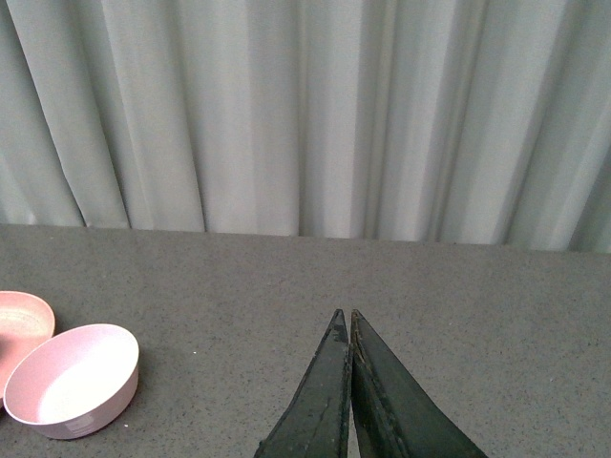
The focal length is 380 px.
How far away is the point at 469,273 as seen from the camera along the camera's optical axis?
0.603 meters

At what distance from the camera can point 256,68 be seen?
1.786 ft

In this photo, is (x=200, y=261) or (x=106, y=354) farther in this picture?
(x=200, y=261)

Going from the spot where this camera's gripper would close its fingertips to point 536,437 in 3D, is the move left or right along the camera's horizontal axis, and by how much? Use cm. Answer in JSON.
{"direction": "right", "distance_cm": 21.9}

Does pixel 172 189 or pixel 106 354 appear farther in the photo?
pixel 172 189

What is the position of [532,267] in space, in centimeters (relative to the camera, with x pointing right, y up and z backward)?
(37.0, -5.6, -61.7)

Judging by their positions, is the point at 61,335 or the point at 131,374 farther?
the point at 61,335

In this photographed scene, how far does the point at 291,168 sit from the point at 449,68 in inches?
11.12

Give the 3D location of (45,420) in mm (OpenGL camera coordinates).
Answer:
(-261, -188, -378)

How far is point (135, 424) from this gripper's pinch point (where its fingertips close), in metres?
0.376

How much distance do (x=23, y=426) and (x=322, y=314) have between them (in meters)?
0.348

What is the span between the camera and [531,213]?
67.9cm

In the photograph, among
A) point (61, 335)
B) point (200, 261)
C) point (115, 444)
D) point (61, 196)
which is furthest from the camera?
point (61, 196)

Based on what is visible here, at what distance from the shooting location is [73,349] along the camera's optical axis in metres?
0.427

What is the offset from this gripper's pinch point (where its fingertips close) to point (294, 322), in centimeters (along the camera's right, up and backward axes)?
(-2.3, -9.6, -40.4)

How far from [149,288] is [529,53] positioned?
647 millimetres

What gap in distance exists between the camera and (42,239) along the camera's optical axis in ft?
2.235

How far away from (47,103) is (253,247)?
386 millimetres

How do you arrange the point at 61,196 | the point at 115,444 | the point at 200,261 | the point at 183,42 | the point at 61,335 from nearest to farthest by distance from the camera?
1. the point at 115,444
2. the point at 61,335
3. the point at 183,42
4. the point at 200,261
5. the point at 61,196

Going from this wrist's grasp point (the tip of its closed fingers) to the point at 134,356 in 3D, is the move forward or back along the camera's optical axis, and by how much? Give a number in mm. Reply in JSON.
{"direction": "forward", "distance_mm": 309}

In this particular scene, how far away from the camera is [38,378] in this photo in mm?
400

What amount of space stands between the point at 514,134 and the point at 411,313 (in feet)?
1.080

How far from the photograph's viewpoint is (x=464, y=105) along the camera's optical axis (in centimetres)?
60.5

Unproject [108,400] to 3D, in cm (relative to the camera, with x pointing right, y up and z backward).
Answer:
(-18.7, -15.8, -35.6)

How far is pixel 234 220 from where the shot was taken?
2.289 feet

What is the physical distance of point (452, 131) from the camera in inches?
24.47

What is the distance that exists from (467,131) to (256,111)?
1.136 ft
